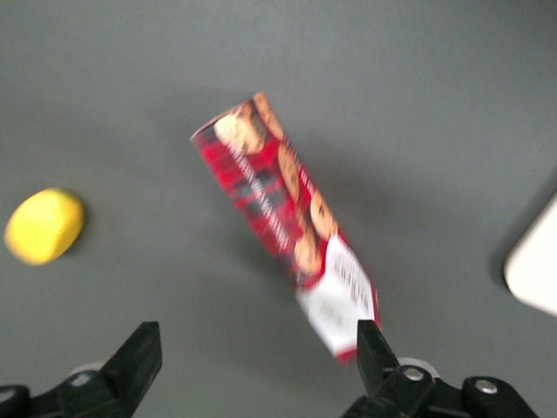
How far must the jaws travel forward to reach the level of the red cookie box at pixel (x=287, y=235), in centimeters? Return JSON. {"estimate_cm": 8.9}
